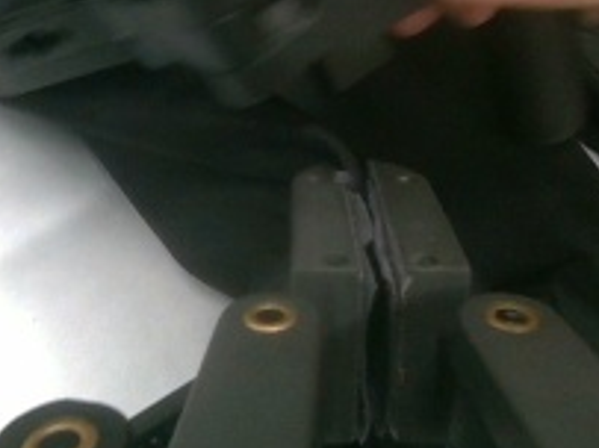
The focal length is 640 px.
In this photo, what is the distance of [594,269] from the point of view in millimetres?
190

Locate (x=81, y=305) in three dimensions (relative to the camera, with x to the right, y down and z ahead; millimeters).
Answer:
(-50, 18, 148)

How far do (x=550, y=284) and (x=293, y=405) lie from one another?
145 mm

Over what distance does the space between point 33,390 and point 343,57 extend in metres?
0.095

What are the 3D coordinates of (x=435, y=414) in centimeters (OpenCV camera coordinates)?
(1.7, 2.4, 8.4)

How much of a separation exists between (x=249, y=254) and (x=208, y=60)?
0.228ft

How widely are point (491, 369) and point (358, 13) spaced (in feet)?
0.212

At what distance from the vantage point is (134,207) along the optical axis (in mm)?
162

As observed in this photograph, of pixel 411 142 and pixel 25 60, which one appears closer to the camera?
pixel 25 60

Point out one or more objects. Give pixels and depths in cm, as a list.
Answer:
- black cloth (184, 190): 16.2 cm

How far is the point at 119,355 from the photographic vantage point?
146mm

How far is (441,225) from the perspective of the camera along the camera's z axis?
89mm

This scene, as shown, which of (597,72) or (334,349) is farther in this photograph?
(597,72)

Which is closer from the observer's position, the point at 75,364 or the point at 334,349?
the point at 334,349

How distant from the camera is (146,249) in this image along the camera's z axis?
15.8 centimetres

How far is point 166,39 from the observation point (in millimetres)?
86

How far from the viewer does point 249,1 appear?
8.5cm

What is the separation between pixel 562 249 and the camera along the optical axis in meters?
0.190
